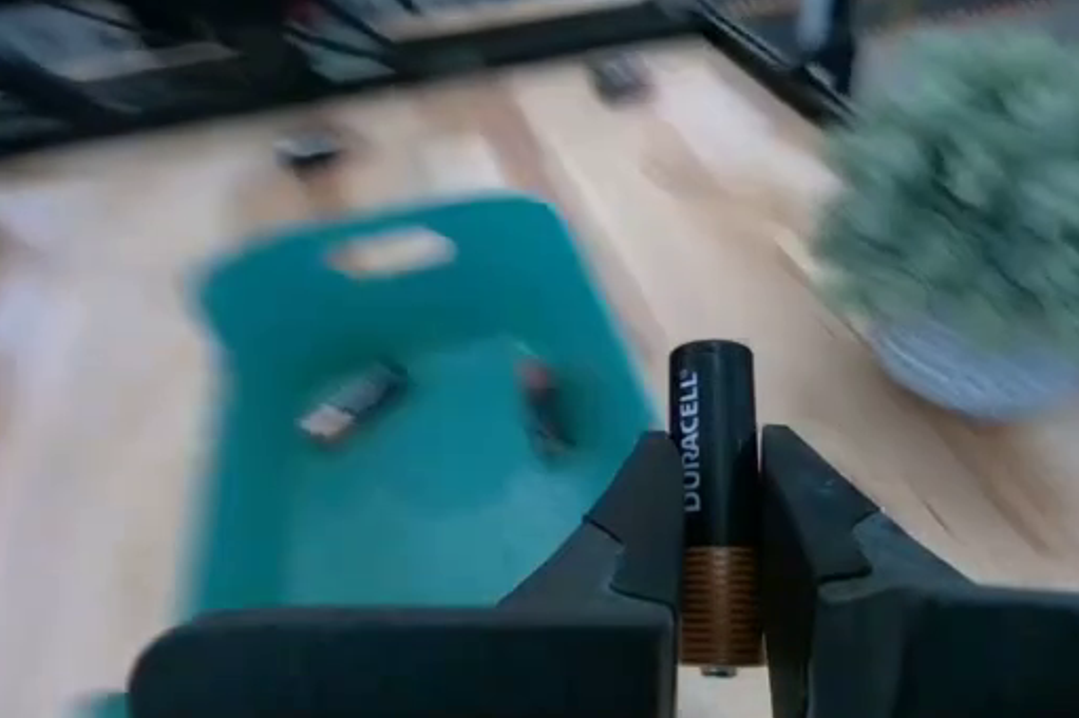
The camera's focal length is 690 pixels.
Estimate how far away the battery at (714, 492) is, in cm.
9.7
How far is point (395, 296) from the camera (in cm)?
30.4
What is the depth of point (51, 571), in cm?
25.8
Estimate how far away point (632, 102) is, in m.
0.53
